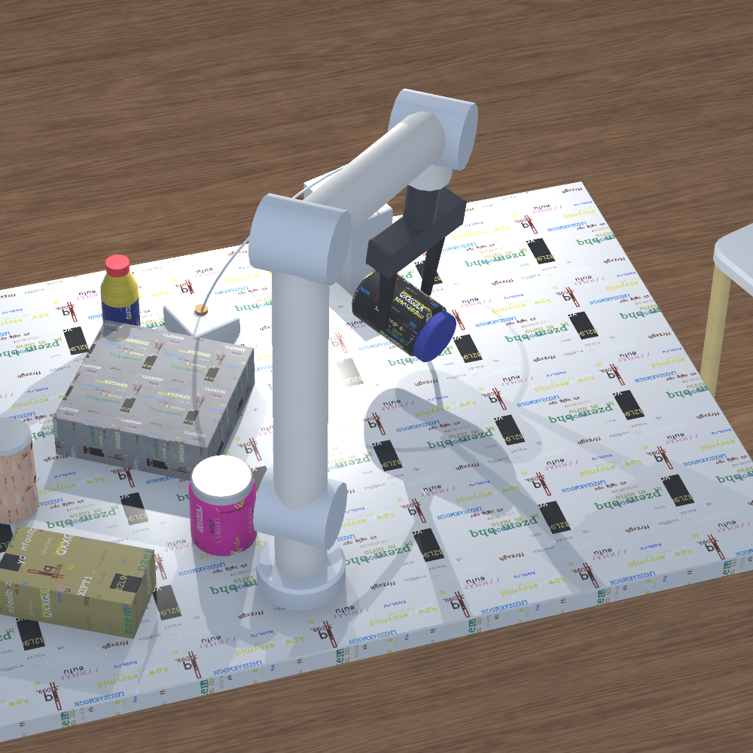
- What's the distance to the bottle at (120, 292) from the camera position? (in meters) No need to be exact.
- 3.2 metres
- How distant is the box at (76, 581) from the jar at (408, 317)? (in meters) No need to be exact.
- 0.6 metres
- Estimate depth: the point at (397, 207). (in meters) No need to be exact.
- 4.6 metres
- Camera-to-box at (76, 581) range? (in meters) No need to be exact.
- 2.9 metres
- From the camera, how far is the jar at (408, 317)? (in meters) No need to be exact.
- 3.1 metres
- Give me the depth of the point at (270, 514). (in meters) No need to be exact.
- 2.9 metres
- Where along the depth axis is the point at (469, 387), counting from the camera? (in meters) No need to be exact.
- 3.2 metres
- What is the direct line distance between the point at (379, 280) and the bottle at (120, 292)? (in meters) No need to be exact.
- 0.3 metres
